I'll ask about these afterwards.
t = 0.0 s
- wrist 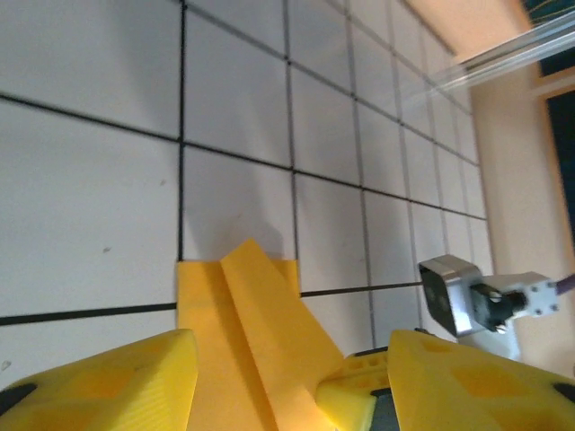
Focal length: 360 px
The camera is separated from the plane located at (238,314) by 22.4 cm.
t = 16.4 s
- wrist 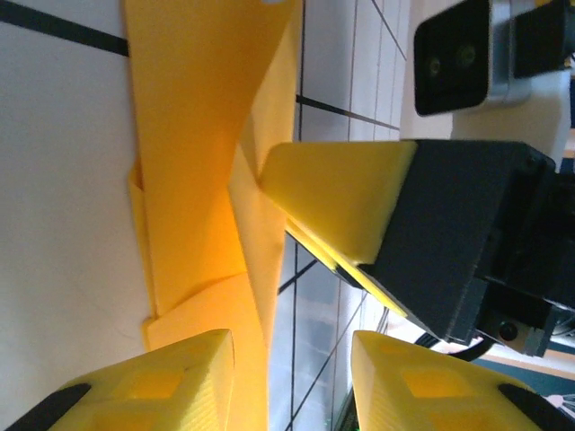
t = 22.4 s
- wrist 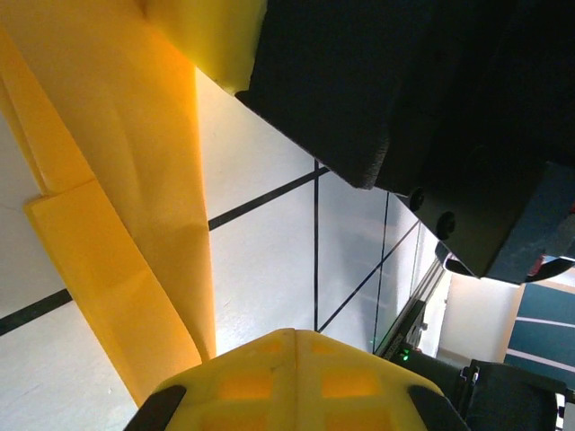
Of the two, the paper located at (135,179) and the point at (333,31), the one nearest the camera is the point at (333,31).
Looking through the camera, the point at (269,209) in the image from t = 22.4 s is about 14.6 cm away.
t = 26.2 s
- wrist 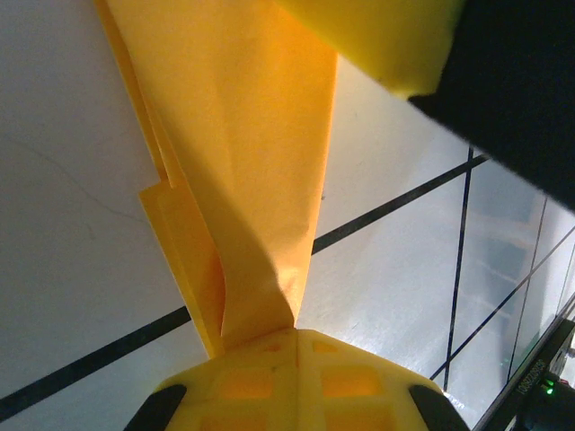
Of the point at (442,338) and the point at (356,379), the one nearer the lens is the point at (356,379).
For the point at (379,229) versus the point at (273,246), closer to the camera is the point at (273,246).
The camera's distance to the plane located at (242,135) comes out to 6.4 cm.
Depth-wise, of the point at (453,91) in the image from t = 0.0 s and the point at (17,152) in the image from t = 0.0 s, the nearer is the point at (17,152) in the image from t = 0.0 s.
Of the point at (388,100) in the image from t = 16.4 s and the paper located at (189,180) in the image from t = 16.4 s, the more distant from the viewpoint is the point at (388,100) in the image from t = 16.4 s.
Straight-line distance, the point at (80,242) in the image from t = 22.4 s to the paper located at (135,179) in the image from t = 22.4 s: 2.1 cm.
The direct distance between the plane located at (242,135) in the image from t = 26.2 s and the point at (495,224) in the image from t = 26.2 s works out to 14.7 cm.
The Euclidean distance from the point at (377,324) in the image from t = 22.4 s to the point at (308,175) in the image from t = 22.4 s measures 20.3 cm.
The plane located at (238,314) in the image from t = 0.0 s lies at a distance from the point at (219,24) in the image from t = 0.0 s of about 20.7 cm.
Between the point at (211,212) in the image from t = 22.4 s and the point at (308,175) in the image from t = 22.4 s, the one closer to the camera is the point at (211,212) in the image from t = 22.4 s.
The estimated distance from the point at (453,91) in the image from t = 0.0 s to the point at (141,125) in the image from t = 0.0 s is 58.0 cm.
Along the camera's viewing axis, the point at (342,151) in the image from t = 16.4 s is 9.2 cm out.
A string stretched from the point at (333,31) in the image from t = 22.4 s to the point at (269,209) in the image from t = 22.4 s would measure 8.7 cm.
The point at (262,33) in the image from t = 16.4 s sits 14.0 cm from the camera.
